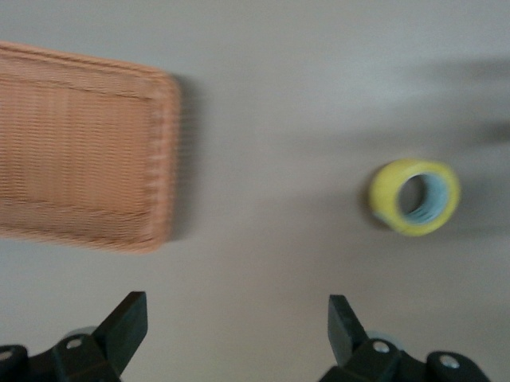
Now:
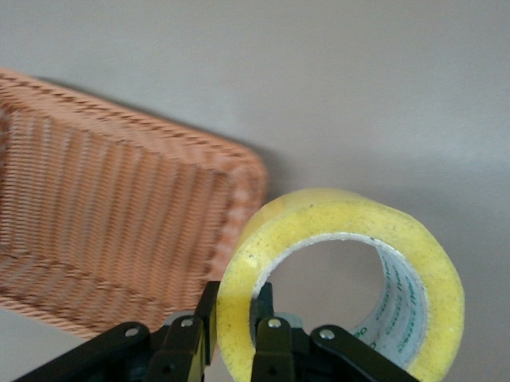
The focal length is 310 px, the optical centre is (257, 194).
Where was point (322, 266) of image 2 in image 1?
[237, 156]
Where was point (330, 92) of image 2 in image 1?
[215, 21]
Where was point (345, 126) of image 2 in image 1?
[231, 45]
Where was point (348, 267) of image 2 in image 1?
[256, 154]
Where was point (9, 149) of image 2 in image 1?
out of view
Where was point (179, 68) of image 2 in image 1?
[93, 18]
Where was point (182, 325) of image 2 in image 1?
on the gripper
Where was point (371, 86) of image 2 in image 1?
[244, 12]
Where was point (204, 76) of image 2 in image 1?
[115, 21]
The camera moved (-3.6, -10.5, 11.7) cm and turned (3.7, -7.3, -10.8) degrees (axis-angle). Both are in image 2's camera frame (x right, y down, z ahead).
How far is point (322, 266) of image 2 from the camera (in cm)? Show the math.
In image 1: (237, 156)
Lens distortion: small
Corrected for the turn = (237, 156) rotated by (-3.7, 7.3, 10.8) degrees = (282, 177)
Disparity in y = 177 - 266 = -89 px
Pixels from centre = 177 - 194 = -17 px
Depth = (focal length × move down - pixels from centre × move ahead) / disparity = (310 × (-10.5) - (-17) × 11.7) / (-89) = (-3255 - (-198.9)) / (-89) = -3056.1 / (-89) = 34.3 cm
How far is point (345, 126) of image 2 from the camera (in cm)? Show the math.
In image 1: (231, 45)
Lens distortion: small
Corrected for the turn = (231, 45) rotated by (-3.7, 7.3, 10.8) degrees = (296, 70)
Disparity in y = 70 - 126 = -56 px
Pixels from centre = 70 - 194 = -124 px
Depth = (focal length × move down - pixels from centre × move ahead) / disparity = (310 × (-10.5) - (-124) × 11.7) / (-56) = (-3255 - (-1450.8)) / (-56) = -1804.2 / (-56) = 32.2 cm
